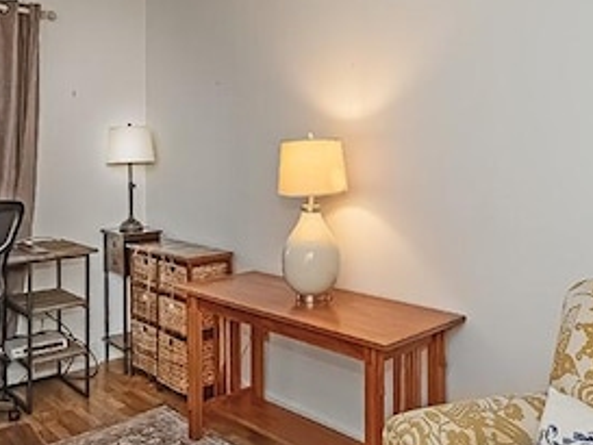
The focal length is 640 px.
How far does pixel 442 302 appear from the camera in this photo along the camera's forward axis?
2.58 m

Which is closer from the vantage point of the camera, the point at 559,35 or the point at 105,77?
the point at 559,35

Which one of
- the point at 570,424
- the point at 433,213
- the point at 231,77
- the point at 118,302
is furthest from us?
the point at 118,302

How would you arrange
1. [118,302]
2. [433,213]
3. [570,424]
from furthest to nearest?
[118,302]
[433,213]
[570,424]

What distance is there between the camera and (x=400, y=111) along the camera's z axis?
2658 mm

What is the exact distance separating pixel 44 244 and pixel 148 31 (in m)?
1.56

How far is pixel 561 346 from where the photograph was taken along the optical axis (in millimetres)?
1906

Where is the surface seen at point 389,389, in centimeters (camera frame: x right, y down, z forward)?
(40, 68, 272)

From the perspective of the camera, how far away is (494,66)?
7.56 ft

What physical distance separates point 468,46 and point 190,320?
175 cm

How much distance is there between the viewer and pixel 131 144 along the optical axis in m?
4.02

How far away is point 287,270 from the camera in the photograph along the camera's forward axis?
2.71 m

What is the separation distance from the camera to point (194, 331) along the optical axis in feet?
10.1

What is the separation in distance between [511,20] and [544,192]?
0.63 m

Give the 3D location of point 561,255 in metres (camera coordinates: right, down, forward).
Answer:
(0.92, 0.10, 2.18)

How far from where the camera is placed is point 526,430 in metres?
1.82

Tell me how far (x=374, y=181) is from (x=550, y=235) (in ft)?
2.74

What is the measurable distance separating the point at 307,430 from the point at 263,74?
1.79 m

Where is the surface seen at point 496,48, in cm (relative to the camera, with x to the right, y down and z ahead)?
(75, -65, 229)

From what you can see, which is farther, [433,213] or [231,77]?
[231,77]

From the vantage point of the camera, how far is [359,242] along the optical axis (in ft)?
9.46

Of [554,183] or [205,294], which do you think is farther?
[205,294]

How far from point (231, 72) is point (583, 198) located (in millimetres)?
2129
